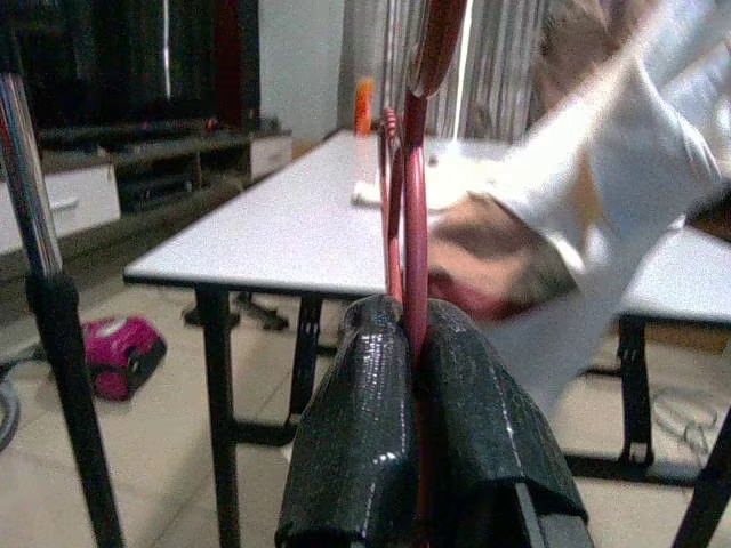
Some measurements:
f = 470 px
Tell me how far into the scene point (687, 320) sits, measured from the camera.
Answer: 447 millimeters
How far do you reckon point (225, 216) is from point (449, 316)?
Answer: 624 millimeters
the depth at point (449, 316)?
Answer: 79 millimeters
Which is closest to the camera between point (9, 441) and point (225, 216)?
Answer: point (225, 216)
